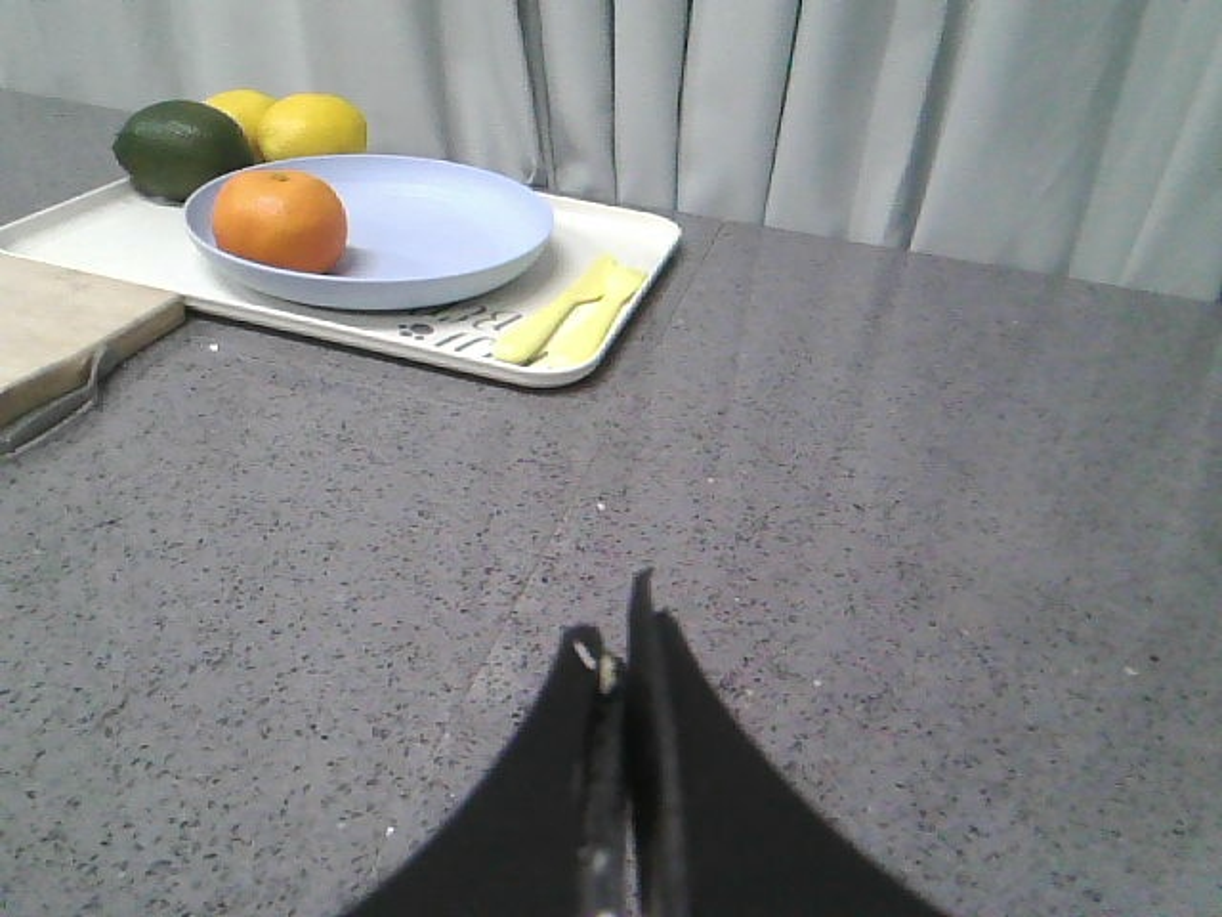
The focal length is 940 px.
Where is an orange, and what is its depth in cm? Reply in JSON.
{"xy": [277, 218], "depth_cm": 51.7}
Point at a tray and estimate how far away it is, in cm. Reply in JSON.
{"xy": [111, 234], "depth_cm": 60.0}
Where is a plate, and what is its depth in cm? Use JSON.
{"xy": [443, 230], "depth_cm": 66.1}
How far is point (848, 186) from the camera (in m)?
0.721
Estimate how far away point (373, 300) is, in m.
0.512
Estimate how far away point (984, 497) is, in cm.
44.3
